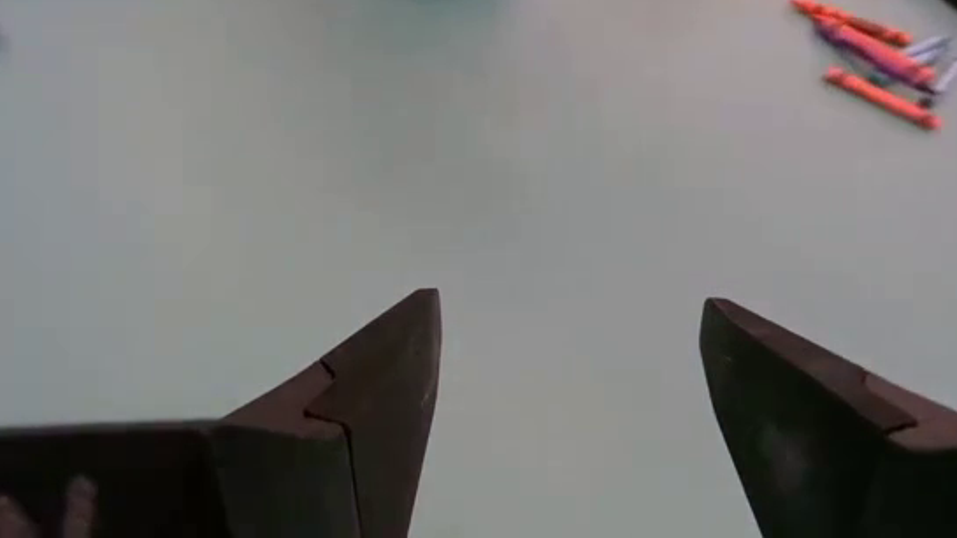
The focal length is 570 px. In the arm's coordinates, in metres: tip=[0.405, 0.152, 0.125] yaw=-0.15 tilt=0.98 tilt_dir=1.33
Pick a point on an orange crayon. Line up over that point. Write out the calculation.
Orange crayon: pixel (838, 78)
Where the gripper would land: (504, 470)
Offset right in the picture ≈ 0.218 m
Offset up in the picture ≈ 0.251 m
Picture right, in the arm's axes = (cos(yaw), sin(yaw)) = (cos(-0.15), sin(-0.15)) = (0.989, -0.149)
Picture up, in the arm's axes = (-sin(yaw), cos(yaw)) = (0.149, 0.989)
Move = offset right · picture right + offset up · picture up = 0.218 · (0.989, -0.149) + 0.251 · (0.149, 0.989) = (0.253, 0.216) m
Target = tip + move = (0.405, 0.152) + (0.253, 0.216) = (0.658, 0.368) m
Distance to move = √(0.253² + 0.216²) = 0.333 m
Already lined up (within 0.02 m)? 0.333 ≥ 0.02, so no
